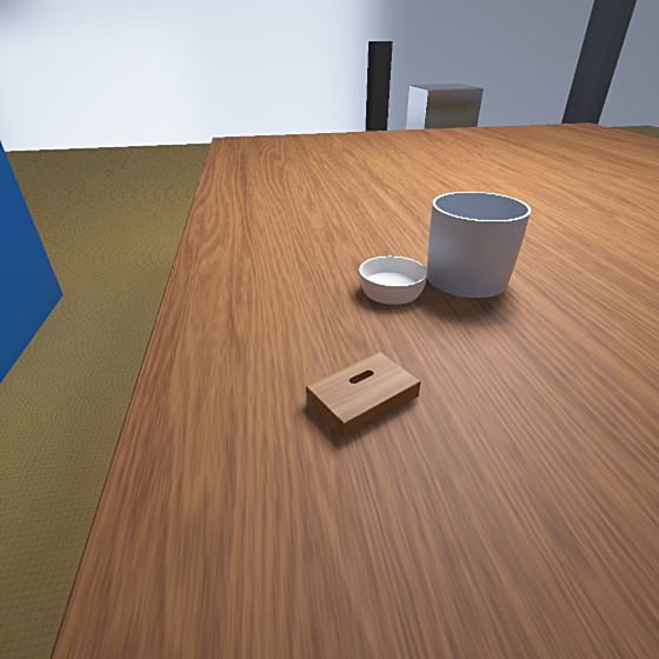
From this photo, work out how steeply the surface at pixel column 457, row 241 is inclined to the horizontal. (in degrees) 89
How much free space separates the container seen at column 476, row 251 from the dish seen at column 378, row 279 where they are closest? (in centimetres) 1.0
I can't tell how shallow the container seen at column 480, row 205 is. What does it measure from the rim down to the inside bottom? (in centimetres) 7.0
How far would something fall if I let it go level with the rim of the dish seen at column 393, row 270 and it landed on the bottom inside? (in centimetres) 1.7
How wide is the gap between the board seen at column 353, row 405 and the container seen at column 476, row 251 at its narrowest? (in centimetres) 13.8
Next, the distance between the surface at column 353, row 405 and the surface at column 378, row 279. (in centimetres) 19.6
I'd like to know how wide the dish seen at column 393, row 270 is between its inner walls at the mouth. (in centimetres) 6.3
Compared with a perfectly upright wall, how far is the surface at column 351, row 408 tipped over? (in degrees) 90
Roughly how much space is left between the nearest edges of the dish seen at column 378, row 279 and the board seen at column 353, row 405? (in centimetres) 9.1
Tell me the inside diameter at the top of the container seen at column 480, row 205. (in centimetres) 8.5
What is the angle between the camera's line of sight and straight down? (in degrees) 56
